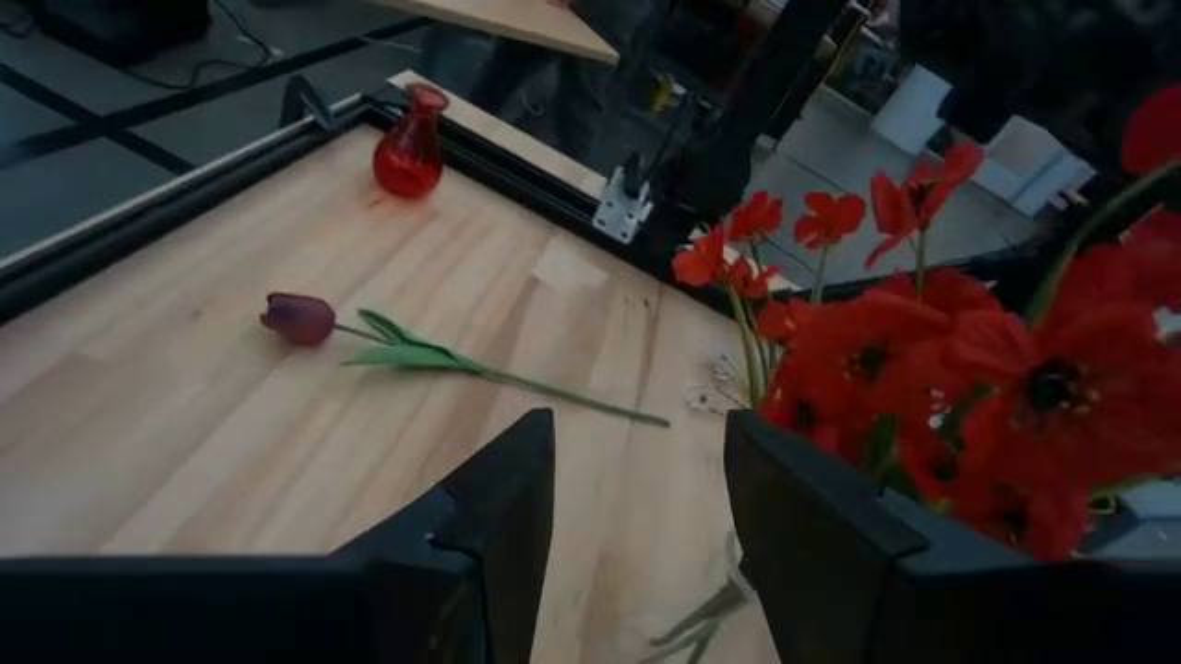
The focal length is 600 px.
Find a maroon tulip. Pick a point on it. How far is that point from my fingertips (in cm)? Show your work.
Where the fingertips would meet: at (650, 442), depth ≈ 11.0 cm
Maroon tulip: at (301, 318), depth ≈ 41.7 cm
Forward = object depth − fingertip depth = 41.7 − 11.0 = 30.7 cm
Right of the fingertips ≈ -21.5 cm
Down from the fingertips ≈ -3.3 cm
Straight-line distance = √(forward² + right² + down²) = √(30.7² + (-21.5)² + (-3.3)²) = 37.6 cm
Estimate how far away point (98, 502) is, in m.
0.30
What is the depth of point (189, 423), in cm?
35.4
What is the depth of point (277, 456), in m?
0.36
